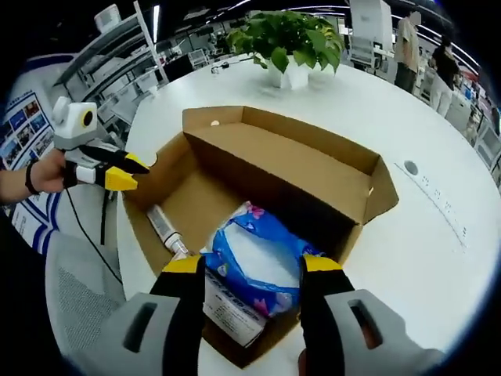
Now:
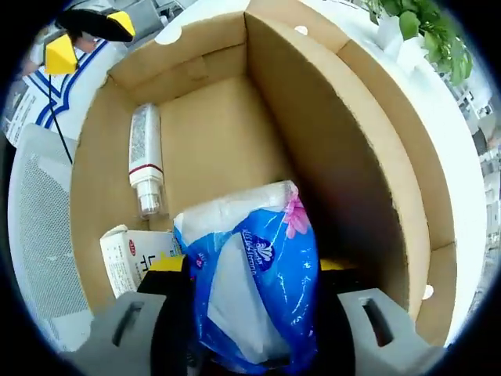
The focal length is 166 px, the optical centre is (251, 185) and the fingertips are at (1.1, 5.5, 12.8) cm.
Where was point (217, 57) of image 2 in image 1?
[181, 163]
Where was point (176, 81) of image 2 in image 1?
[165, 186]
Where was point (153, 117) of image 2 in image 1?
[161, 210]
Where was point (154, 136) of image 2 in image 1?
[167, 218]
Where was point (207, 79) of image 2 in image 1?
[181, 178]
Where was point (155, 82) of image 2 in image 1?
[152, 190]
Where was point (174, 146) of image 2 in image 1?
[182, 221]
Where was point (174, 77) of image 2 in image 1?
[163, 184]
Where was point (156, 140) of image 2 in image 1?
[168, 220]
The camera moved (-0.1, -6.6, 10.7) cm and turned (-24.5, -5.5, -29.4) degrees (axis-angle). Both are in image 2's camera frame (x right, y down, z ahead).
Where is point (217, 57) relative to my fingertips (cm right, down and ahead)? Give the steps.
Match in image 1: (181, 163)
Lens distortion: too large to triangulate
Depth ≈ 13.4 cm
Right of the camera ≈ -3.6 cm
Down from the camera ≈ -13.6 cm
Offset = (right, down, depth) - fingertips = (-3.6, -13.6, 13.4) - (1.1, 5.5, 12.8) = (-4.7, -19.1, 0.6) cm
Between the fingers? no
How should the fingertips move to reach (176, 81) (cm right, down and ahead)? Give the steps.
Match in image 1: (165, 186)
Lens distortion: too large to triangulate
Depth ≈ 14.6 cm
Right of the camera ≈ -8.4 cm
Down from the camera ≈ -11.7 cm
Offset = (right, down, depth) - fingertips = (-8.4, -11.7, 14.6) - (1.1, 5.5, 12.8) = (-9.5, -17.2, 1.8) cm
Between the fingers? no
